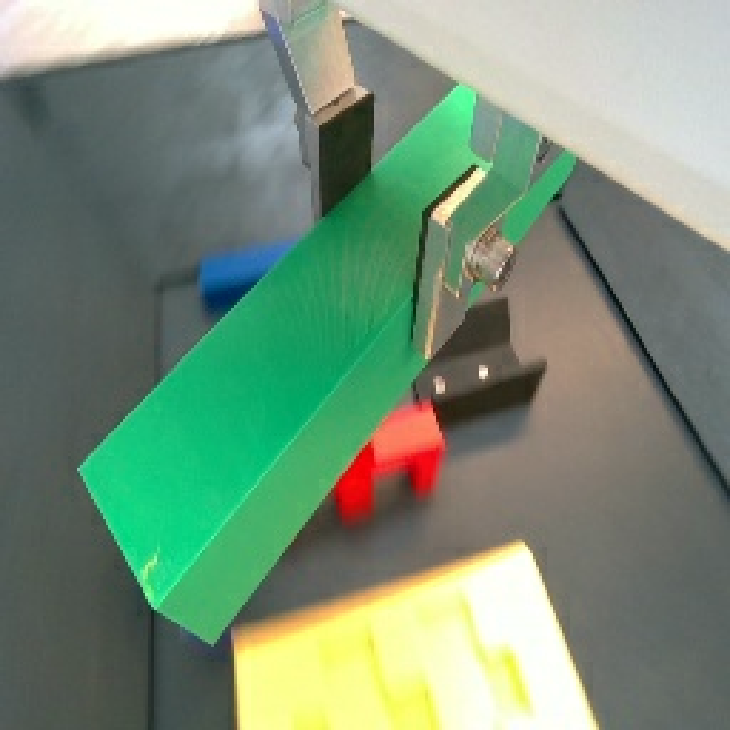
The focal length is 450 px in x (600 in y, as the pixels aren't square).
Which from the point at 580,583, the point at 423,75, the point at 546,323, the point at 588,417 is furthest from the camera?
the point at 423,75

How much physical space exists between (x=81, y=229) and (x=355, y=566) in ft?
1.32

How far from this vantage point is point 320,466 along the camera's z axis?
14.6 centimetres

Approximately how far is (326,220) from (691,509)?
439 mm

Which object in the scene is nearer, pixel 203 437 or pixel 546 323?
pixel 203 437

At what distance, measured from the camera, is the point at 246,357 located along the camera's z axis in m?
0.14

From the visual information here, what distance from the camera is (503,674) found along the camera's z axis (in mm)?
329

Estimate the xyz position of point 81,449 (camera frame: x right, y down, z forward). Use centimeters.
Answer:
(-23.9, 5.3, 38.5)

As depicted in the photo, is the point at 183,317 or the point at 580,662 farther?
the point at 183,317

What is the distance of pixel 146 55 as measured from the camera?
53.5 cm

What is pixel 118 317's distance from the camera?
0.48 metres

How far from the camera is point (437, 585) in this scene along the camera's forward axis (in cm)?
33.6

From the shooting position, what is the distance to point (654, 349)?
49.1 cm

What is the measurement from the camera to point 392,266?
0.15 metres

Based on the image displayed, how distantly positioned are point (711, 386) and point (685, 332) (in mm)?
50

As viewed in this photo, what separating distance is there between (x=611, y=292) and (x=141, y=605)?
565mm

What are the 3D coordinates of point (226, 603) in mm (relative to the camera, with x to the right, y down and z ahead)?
(-39, 53, 135)

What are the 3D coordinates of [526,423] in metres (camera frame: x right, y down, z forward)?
(0.176, 0.043, 0.462)

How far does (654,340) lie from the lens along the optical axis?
0.49 m

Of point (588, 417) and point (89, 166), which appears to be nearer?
point (588, 417)

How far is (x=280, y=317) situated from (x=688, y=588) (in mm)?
426

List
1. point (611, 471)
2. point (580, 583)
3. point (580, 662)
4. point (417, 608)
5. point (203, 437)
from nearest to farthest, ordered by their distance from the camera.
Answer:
point (203, 437) < point (417, 608) < point (580, 662) < point (580, 583) < point (611, 471)

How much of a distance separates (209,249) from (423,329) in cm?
47.1
